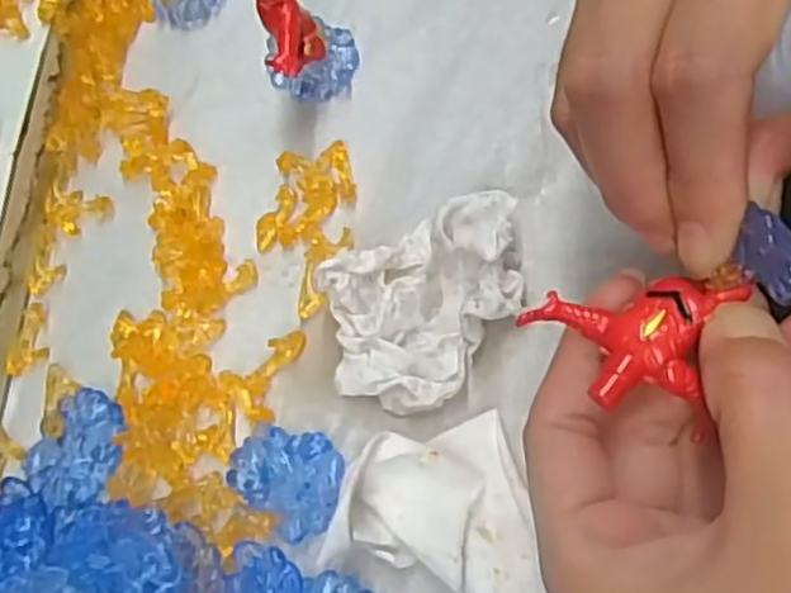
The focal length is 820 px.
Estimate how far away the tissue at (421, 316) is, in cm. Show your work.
Edges: (444, 204), (443, 404)
Physical span ≈ 6.0 cm
Span in the image = sqrt((444 - 443)^2 + (404 - 204)^2) = 200 px
Depth = focal length * physical span / span in the image = 820 * 6.0 / 200 = 24.6 cm
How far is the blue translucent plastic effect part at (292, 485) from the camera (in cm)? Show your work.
Edges: (245, 439), (328, 523)
Physical span ≈ 3.4 cm
Span in the image = sqrt((328 - 245)^2 + (523 - 439)^2) = 118 px
Depth = focal length * physical span / span in the image = 820 * 3.4 / 118 = 23.6 cm
